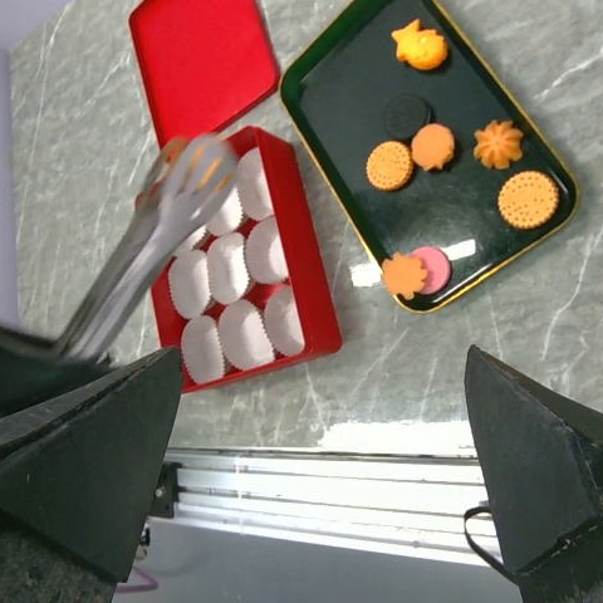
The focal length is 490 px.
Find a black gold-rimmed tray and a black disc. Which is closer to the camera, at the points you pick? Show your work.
Black gold-rimmed tray: pixel (337, 88), depth ≈ 52.8 cm
Black disc: pixel (407, 113), depth ≈ 47.8 cm
Compare the depths: 47.8 < 52.8
Closer to the camera: black disc
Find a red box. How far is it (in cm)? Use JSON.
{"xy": [307, 282], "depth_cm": 49.4}
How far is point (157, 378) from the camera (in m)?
0.129
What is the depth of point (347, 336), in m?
0.515
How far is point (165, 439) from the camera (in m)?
0.135
